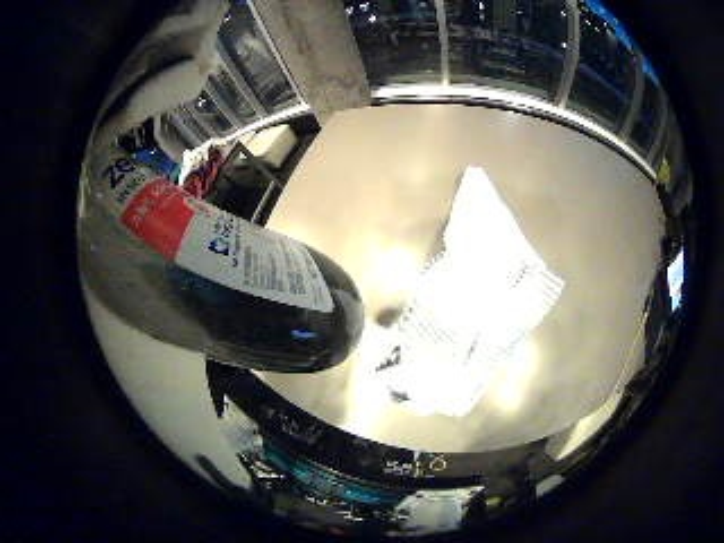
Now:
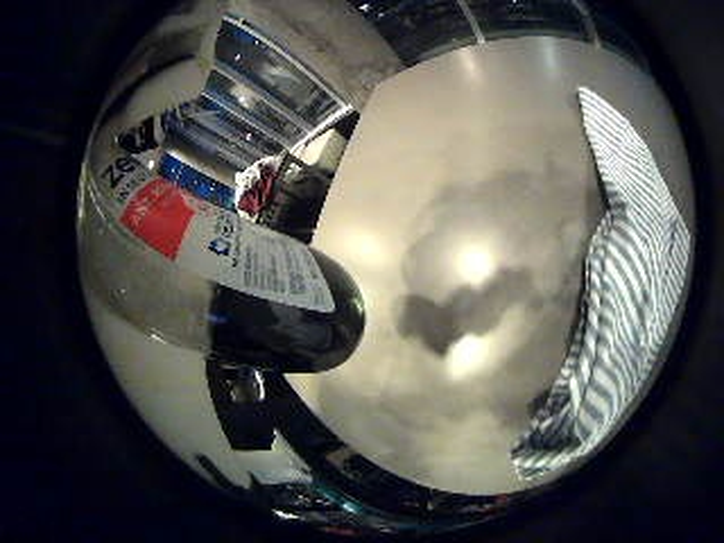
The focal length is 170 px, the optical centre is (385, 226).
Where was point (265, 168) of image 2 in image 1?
[215, 152]
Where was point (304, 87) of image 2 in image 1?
[270, 68]
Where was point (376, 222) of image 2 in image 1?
[311, 234]
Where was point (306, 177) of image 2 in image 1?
[248, 166]
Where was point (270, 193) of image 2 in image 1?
[215, 179]
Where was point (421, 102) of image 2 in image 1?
[360, 149]
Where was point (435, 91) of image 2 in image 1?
[372, 142]
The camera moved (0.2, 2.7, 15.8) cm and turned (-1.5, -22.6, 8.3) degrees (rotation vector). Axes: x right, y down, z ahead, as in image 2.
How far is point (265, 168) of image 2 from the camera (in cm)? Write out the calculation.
In image 1: (215, 152)
Lens distortion: too large to triangulate
Depth ~ 114.6 cm
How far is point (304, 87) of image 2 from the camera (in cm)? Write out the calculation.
In image 1: (270, 68)
Lens distortion: too large to triangulate
Depth ~ 197.1 cm
